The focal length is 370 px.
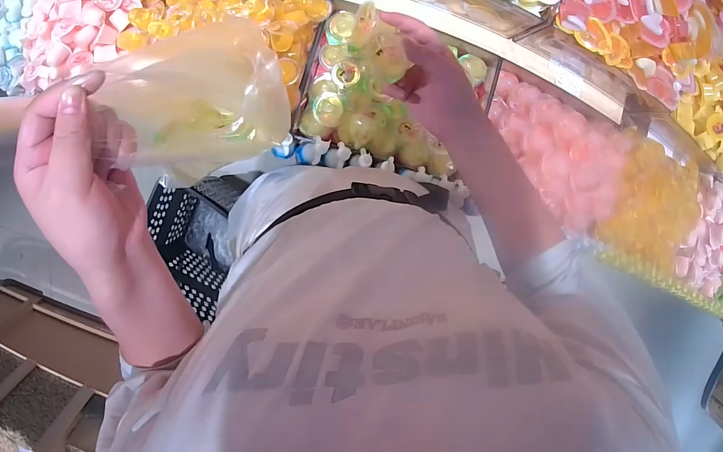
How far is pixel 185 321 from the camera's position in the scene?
31.6 cm

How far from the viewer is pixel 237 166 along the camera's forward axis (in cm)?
127.6

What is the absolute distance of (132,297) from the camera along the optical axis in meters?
0.231

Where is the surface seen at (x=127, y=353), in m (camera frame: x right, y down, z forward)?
(-0.219, 0.115, 0.284)

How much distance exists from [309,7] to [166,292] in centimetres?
47.2

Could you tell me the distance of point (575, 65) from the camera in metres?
0.579

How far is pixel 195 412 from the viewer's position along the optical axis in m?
0.196

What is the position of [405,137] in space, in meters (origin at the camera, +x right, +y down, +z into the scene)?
(0.074, -0.150, 0.616)

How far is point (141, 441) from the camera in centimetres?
18.9

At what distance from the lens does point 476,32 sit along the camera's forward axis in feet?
1.876

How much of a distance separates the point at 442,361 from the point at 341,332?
2.74 inches

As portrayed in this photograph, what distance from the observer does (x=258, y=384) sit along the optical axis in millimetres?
205

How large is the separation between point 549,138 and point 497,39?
19.8 centimetres

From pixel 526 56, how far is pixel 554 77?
6.5 centimetres

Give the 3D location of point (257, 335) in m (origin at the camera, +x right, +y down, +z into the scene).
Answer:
(-0.070, 0.073, 0.236)

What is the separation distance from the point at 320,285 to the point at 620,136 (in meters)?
0.658

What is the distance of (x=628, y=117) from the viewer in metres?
0.637
